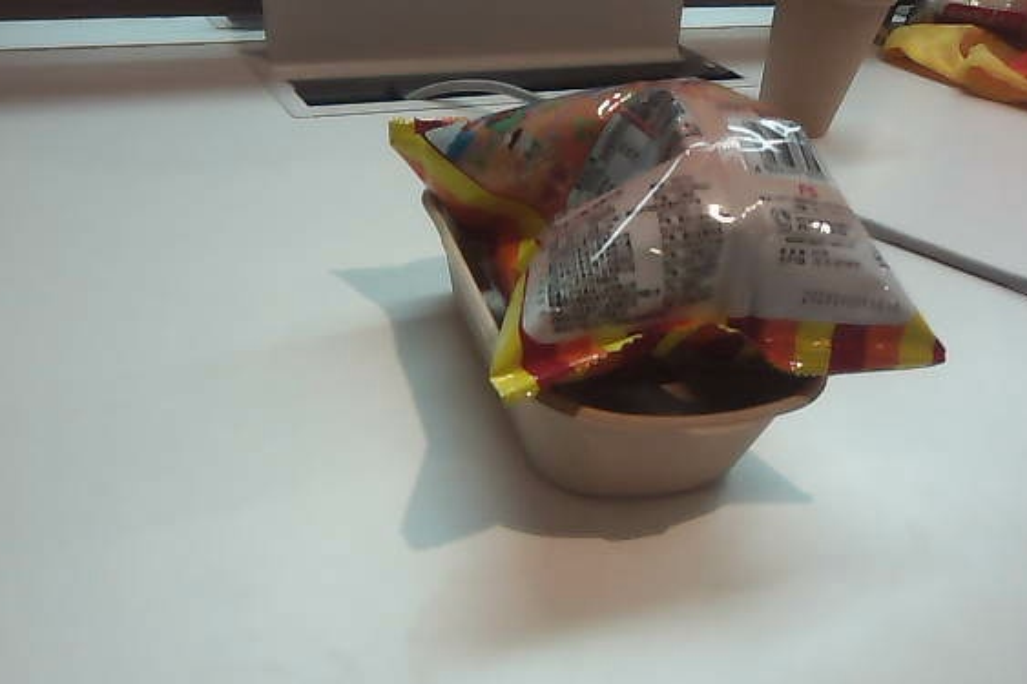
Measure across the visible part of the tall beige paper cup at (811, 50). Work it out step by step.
Physical size ≈ 6.3 cm
Endpoints: (771, 33), (856, 70)
Apparent size = √((856 − 771)² + (70 − 33)²) = 93 px
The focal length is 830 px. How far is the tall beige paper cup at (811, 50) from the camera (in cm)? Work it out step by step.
Depth = focal length × physical size / apparent size = 830 × 6.3 / 93 = 56.2 cm
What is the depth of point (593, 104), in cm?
28.4
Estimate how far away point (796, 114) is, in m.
0.59
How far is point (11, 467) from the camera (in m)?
0.27
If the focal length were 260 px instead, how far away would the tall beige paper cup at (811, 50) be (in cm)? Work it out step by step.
Depth = focal length × physical size / apparent size = 260 × 6.3 / 93 = 17.6 cm
